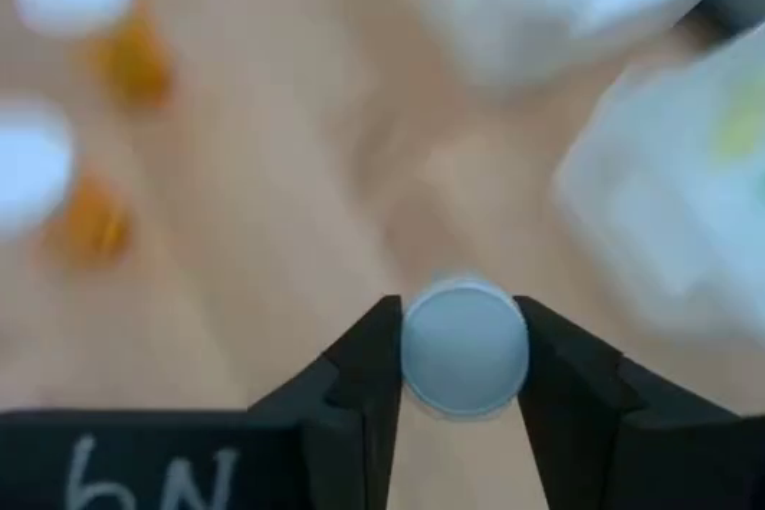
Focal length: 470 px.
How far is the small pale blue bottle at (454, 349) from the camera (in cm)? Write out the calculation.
Actual size ≈ 2.5 cm
Opposite edges: (401, 349), (529, 349)
Size in the image = 529 - 401 = 128 px
Distance = focal length · actual size / size in the image = 470 · 2.5 / 128 = 9.2 cm
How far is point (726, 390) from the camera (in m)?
0.256
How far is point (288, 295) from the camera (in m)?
0.239
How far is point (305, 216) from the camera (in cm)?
25.5
